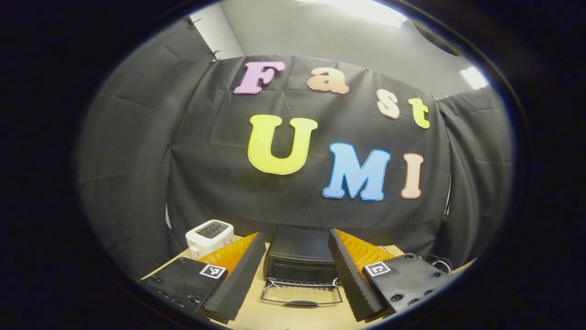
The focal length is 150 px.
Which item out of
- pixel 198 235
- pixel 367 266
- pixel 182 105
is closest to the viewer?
pixel 367 266

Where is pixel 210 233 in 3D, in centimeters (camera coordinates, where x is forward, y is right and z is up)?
(46.4, -32.7, -29.3)

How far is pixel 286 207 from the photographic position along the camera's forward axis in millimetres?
720

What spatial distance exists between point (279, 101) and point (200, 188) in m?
0.728

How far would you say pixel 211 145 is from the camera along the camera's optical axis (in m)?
0.724

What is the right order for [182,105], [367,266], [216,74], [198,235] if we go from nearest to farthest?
[367,266] → [198,235] → [182,105] → [216,74]

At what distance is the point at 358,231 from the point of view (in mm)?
698

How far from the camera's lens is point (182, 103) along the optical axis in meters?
0.650

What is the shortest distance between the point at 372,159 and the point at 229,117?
0.854 m

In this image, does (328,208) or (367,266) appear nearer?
(367,266)

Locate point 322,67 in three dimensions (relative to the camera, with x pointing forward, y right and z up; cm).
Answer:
(75.8, 20.6, 78.4)

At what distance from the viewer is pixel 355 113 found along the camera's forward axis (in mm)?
735

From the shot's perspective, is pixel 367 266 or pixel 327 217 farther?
pixel 327 217

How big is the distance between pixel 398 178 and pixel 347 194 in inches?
13.90

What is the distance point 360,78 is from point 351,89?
0.510ft

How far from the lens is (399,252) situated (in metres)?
0.569

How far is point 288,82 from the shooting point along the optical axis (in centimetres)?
75.8

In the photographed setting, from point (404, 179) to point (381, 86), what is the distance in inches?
29.05

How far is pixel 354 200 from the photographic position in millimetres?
711

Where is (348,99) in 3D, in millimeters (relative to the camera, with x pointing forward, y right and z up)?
(737, 332, 463)

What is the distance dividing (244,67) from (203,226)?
1128 mm

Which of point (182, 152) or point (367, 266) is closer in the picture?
point (367, 266)

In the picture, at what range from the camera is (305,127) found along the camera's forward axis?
738 millimetres
